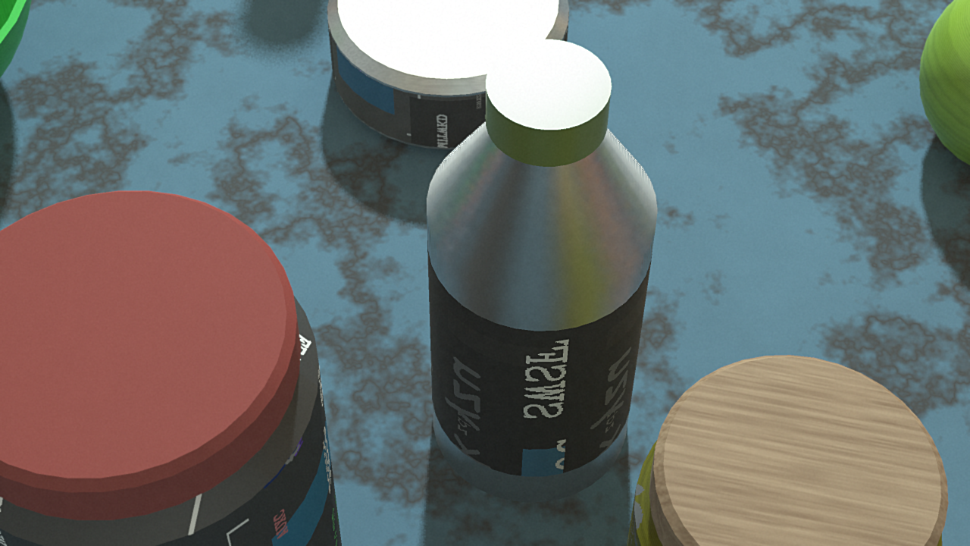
Input: depth check: pixel [676, 523] vs the bottle near [537, 280], which is farther
Output: the bottle near [537, 280]
Input: What is the distance between the bottle near [537, 280] and pixel [647, 525], measured point to point?
Output: 3 in
Input: Compared with pixel [667, 105], is pixel [647, 525] farther from the camera?
Output: nope
Input: What is the direct line distance between pixel [502, 389] and pixel [667, 105]?
Output: 7 in
Input: How far does pixel [481, 202] lie from the point of view of this shot?
Output: 16 in
